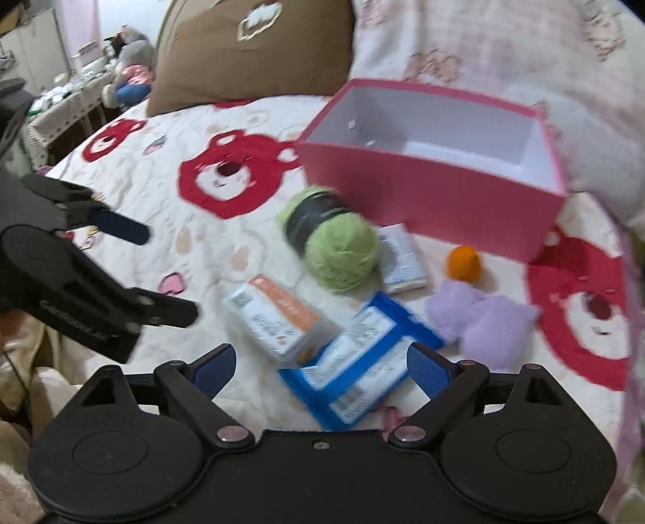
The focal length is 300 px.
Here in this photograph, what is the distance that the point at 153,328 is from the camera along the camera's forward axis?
0.29 m

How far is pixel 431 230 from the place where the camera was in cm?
31.2

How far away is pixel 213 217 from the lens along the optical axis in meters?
0.38

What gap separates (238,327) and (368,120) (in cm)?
36.5

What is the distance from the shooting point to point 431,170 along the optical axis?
0.25 m

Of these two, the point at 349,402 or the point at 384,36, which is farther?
the point at 384,36

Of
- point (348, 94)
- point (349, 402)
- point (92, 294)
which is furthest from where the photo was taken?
point (348, 94)

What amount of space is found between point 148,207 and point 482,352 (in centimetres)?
49.6

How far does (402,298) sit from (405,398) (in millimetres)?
98

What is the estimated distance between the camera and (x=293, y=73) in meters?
0.53

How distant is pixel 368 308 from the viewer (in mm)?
267

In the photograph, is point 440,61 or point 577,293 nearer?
point 577,293

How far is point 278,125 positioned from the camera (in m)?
0.51

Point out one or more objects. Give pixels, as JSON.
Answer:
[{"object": "cluttered table", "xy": [68, 100]}]

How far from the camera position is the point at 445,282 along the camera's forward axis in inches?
10.43

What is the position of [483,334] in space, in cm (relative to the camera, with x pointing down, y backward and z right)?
(4.6, -21.7, 13.2)

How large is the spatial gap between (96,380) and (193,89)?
2.627ft

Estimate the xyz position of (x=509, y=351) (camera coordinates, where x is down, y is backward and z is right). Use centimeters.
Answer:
(5.9, -20.3, 15.2)
